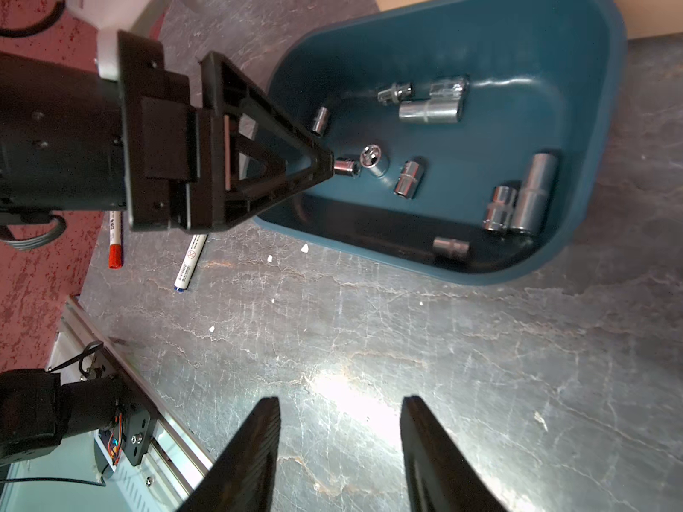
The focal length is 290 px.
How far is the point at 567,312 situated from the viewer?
0.603 ft

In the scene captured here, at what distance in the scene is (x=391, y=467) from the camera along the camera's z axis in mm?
222

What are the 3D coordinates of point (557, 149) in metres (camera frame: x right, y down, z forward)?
(0.144, -0.067, 0.195)

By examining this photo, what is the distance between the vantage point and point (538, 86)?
8.12 inches

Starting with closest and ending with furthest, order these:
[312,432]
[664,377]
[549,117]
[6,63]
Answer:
[6,63] < [664,377] < [549,117] < [312,432]

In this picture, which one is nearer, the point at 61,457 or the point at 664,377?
the point at 664,377

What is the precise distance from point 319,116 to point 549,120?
0.644 feet

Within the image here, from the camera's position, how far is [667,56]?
177 millimetres

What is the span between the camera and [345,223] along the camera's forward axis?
0.897 feet

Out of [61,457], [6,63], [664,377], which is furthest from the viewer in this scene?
[61,457]

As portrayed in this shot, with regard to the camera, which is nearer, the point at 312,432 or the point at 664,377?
the point at 664,377

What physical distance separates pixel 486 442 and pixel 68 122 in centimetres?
27.5

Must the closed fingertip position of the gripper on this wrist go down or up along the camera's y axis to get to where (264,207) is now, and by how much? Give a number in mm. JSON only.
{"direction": "up", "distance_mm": 72}

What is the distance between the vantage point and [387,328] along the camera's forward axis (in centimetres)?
23.9

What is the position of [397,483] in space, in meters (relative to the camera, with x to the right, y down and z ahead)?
(0.041, 0.158, 0.218)

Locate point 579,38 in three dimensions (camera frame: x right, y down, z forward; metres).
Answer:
(0.132, -0.113, 0.161)

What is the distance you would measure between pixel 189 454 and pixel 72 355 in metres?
0.395

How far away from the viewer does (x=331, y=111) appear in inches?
11.93

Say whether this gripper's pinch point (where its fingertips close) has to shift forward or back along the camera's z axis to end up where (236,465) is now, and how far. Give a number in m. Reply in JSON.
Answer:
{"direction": "back", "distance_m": 0.029}

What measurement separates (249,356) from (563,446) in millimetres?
268

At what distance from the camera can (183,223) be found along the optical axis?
0.120 m

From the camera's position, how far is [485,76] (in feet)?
0.735

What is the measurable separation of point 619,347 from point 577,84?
15.1 centimetres

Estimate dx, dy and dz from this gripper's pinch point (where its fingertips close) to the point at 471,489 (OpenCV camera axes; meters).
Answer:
(0.029, -0.004, -0.035)

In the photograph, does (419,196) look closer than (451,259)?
No

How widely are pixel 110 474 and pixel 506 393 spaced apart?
525 millimetres

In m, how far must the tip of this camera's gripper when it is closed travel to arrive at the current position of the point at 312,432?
0.192
